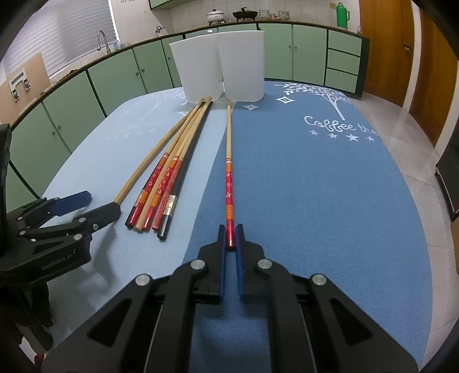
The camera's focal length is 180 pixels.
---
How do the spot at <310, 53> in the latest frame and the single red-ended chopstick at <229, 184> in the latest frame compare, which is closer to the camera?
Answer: the single red-ended chopstick at <229, 184> in the latest frame
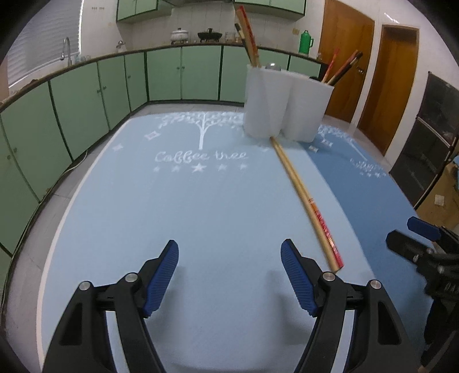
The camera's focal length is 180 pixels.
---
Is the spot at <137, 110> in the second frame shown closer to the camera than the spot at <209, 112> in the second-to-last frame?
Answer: nope
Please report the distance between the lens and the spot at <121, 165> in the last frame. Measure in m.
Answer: 0.213 metres
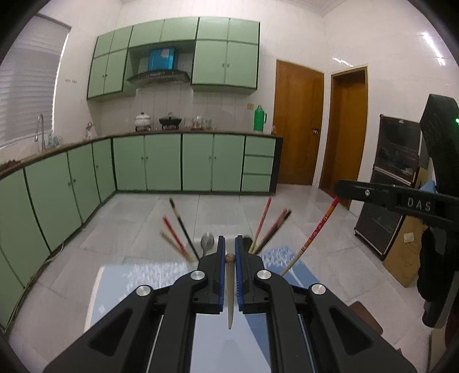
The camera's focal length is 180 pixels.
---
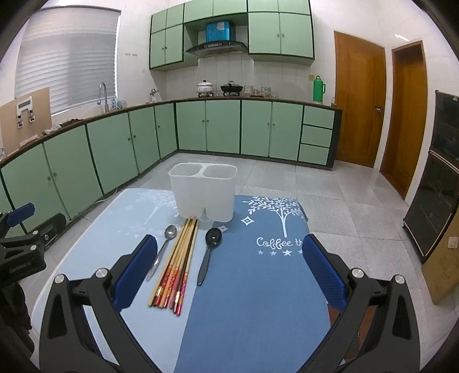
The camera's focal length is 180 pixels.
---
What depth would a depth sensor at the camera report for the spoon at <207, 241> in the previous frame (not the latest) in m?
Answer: 0.354 metres
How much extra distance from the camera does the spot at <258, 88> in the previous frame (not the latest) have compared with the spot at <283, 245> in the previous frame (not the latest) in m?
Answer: 0.847 metres
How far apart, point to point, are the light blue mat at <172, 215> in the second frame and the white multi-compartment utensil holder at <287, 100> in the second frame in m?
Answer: 0.243 metres
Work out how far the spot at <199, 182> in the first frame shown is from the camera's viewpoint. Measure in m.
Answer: 0.161 metres
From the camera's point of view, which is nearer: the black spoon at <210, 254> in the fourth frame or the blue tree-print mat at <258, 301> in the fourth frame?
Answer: the blue tree-print mat
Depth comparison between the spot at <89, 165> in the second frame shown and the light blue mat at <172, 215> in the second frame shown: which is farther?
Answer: the spot at <89, 165> in the second frame shown
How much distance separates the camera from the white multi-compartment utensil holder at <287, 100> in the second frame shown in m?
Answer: 0.246 metres
